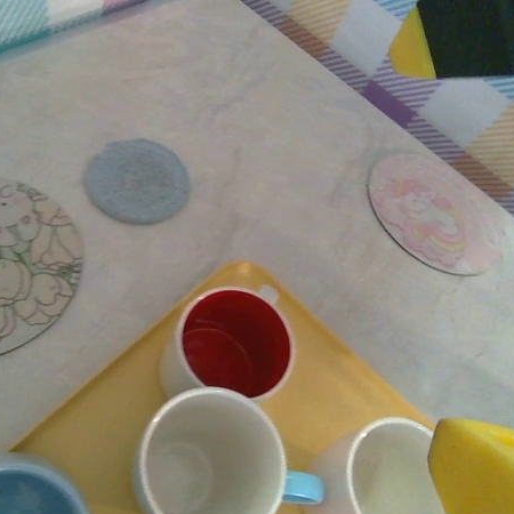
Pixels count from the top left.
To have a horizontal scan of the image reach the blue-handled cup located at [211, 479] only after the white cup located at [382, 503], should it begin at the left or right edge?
Right.
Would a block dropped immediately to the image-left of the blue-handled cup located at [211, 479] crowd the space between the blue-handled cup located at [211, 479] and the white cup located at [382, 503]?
No.
